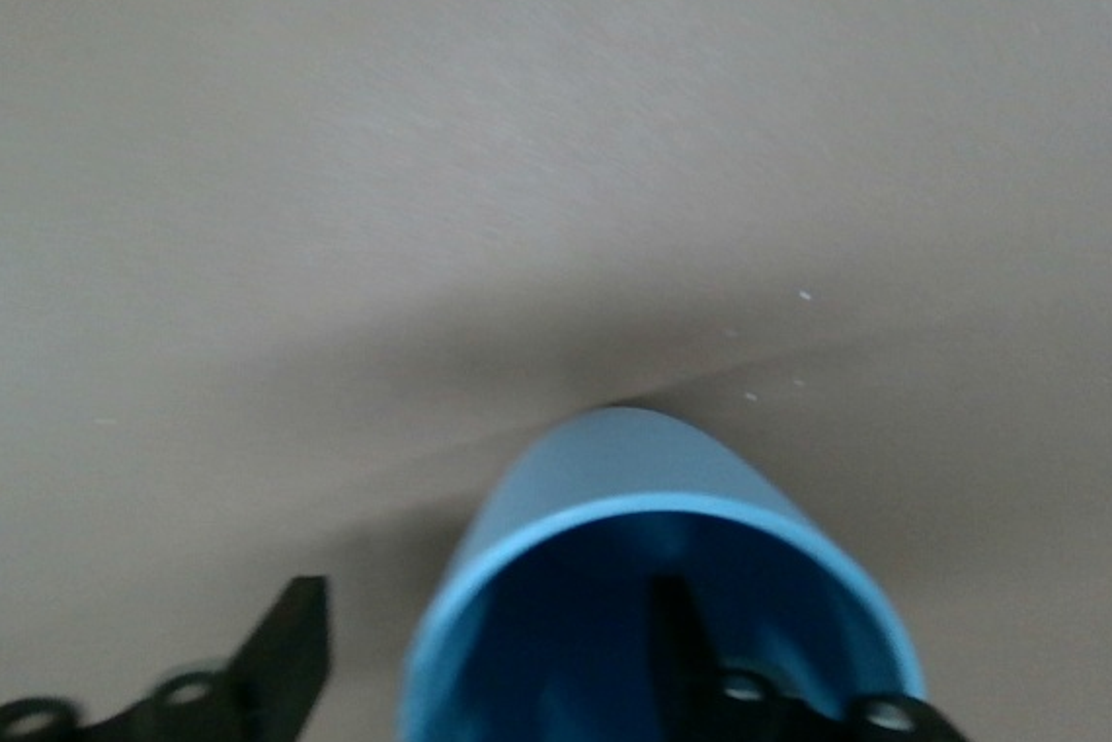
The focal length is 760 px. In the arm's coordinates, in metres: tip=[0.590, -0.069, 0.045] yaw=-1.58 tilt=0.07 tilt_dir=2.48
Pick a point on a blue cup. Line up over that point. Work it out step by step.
Blue cup: pixel (525, 686)
Where the gripper would land: (487, 608)
Offset right in the image ≈ 0.007 m
Offset up in the image ≈ -0.024 m
Image right, in the arm's axes = (cos(yaw), sin(yaw)) = (cos(-1.58), sin(-1.58)) = (-0.009, -1.000)
Image up, in the arm's axes = (-sin(yaw), cos(yaw)) = (1.000, -0.009)
Move = offset right × image right + offset up × image up = 0.007 × (-0.009, -1.000) + (-0.024) × (1.000, -0.009) = (-0.024, -0.007) m
New position = tip + move = (0.590, -0.069) + (-0.024, -0.007) = (0.566, -0.076) m
Distance to move = √((-0.024)² + (-0.007)²) = 0.025 m
Lined up already (within 0.02 m)? 0.025 ≥ 0.02, so no
